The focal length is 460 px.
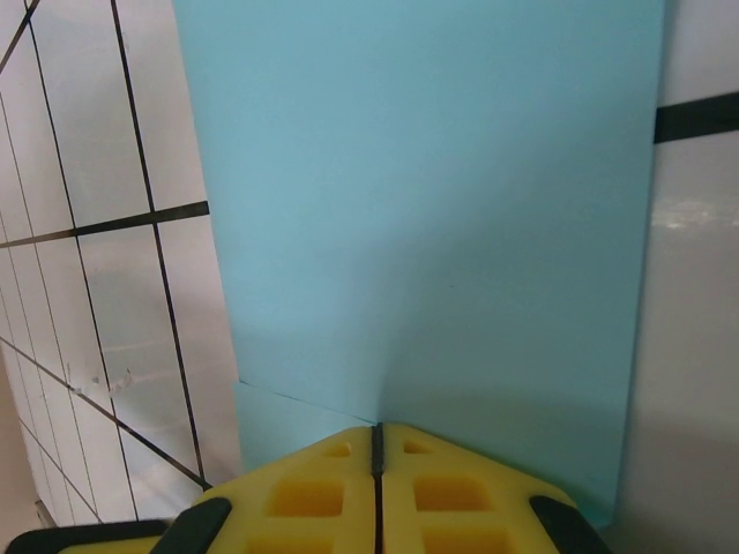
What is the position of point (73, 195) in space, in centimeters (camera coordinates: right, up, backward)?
(-14.2, 4.1, -21.6)

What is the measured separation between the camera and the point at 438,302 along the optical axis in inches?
3.07

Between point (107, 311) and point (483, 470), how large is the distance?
0.20 meters

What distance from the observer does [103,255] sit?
7.93 inches

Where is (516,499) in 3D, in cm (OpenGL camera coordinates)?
(2.0, -3.0, -6.2)

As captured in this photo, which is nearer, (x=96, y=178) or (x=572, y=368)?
(x=572, y=368)

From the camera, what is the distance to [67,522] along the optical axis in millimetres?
434

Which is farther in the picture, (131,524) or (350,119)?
(131,524)

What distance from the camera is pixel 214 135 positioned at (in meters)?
0.12

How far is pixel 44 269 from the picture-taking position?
291mm

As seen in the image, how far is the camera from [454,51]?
0.07 meters

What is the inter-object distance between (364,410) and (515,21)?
0.07m

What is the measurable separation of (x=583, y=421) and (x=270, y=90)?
8.7 centimetres

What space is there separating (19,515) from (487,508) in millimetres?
730

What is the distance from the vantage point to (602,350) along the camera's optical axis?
62 millimetres

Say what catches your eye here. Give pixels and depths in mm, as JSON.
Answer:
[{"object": "paper", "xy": [427, 208], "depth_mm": 76}]

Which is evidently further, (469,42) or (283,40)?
(283,40)

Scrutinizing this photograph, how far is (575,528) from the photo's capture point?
0.06 metres
